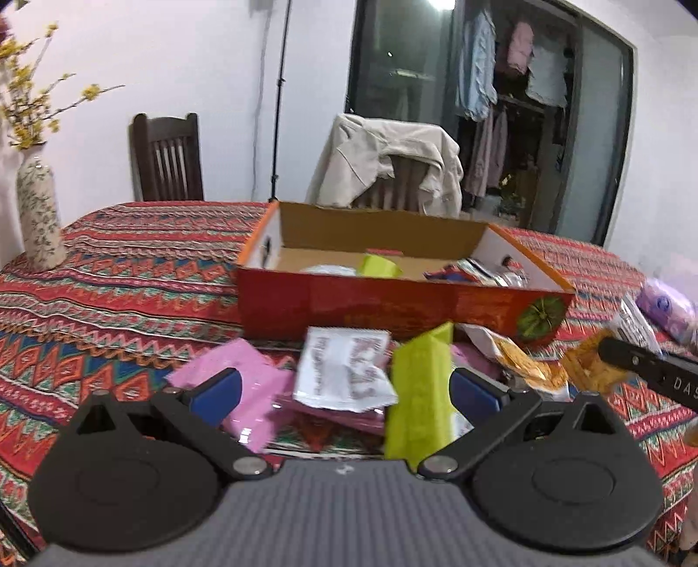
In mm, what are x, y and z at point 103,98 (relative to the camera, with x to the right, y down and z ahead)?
(-571, -451, 504)

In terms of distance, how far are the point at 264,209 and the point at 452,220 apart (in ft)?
1.25

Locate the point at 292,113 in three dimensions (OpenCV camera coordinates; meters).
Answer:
(-0.300, -0.993, 1.624)

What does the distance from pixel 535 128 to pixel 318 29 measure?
116.73 inches

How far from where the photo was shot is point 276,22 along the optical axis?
1.31 meters

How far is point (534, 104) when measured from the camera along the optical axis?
2651mm

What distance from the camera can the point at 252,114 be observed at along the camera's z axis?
1.52 m

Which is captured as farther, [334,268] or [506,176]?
[506,176]

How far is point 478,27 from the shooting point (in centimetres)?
180.4

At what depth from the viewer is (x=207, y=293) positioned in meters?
0.34

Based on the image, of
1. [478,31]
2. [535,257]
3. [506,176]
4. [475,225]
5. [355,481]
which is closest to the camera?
[355,481]

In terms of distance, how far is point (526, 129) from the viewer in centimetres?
305.0

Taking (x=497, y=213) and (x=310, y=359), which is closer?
(x=310, y=359)

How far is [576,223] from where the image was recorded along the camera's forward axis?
2176 millimetres

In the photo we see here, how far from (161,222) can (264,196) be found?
1.34m

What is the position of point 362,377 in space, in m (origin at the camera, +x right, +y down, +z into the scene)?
(0.010, 0.055, 0.203)

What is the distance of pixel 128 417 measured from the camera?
67mm

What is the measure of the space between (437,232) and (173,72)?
984 millimetres

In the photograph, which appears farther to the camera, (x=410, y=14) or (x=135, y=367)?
(x=410, y=14)

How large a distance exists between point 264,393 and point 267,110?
68.91 inches

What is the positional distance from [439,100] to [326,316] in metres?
2.04

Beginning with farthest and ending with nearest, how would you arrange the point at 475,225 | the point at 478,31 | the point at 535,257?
the point at 478,31 → the point at 475,225 → the point at 535,257

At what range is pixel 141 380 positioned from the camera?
21.3cm
